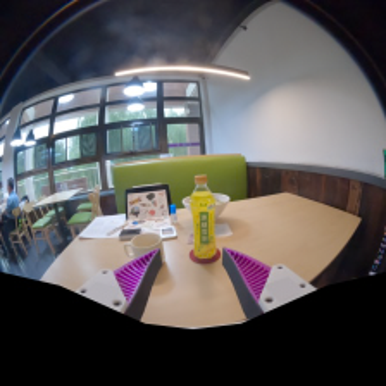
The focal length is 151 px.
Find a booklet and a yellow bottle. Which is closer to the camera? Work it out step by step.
Booklet: at (107, 224), depth ≈ 69.1 cm
Yellow bottle: at (203, 219), depth ≈ 38.1 cm
Depths: 38.1 < 69.1
Closer: yellow bottle
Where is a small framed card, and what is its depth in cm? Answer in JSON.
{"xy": [149, 207], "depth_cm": 79.1}
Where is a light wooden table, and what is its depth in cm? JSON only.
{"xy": [294, 233], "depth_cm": 46.7}
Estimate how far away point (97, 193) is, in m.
2.005
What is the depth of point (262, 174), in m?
1.342
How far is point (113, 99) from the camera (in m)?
2.452
